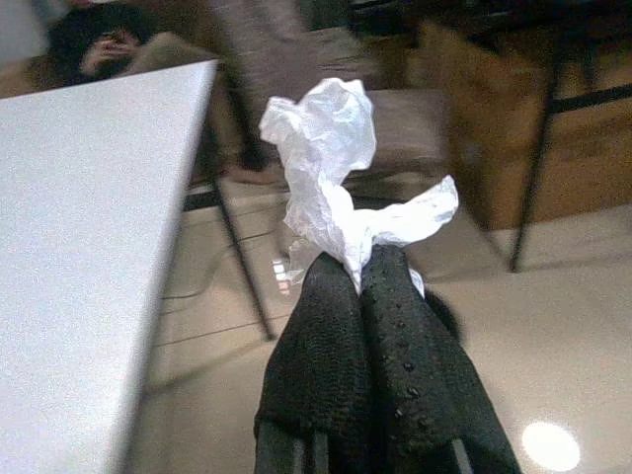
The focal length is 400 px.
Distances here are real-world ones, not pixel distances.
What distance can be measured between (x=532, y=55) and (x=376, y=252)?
3.407ft

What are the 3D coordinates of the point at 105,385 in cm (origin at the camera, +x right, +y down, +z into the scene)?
(-10.8, 7.5, 20.0)

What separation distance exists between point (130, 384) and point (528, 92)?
1.016 m

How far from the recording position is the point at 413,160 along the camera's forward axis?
881 millimetres

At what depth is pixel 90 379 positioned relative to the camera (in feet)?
0.669

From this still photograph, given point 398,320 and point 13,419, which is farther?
point 13,419

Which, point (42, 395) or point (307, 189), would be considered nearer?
point (307, 189)

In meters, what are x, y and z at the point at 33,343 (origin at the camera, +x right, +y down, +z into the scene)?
(-0.167, 0.062, 0.231)

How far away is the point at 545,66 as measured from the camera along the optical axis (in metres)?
0.883

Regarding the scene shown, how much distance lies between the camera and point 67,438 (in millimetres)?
181

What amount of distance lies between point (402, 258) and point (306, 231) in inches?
0.91

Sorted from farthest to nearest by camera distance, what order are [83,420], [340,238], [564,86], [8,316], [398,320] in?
[564,86], [8,316], [83,420], [340,238], [398,320]

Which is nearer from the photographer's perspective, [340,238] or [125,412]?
[340,238]

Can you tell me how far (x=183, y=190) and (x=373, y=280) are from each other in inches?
11.80

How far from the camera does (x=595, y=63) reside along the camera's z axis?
2.747ft

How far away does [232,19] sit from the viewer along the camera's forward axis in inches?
33.93

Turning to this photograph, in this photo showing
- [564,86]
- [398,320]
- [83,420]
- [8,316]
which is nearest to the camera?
[398,320]

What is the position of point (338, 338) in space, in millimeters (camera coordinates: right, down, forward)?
(3, 16, 62)

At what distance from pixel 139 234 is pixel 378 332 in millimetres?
275

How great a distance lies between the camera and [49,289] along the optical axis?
26.5 cm

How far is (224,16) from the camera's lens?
857 millimetres

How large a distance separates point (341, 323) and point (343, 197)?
4.9cm

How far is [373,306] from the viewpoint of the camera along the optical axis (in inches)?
2.72
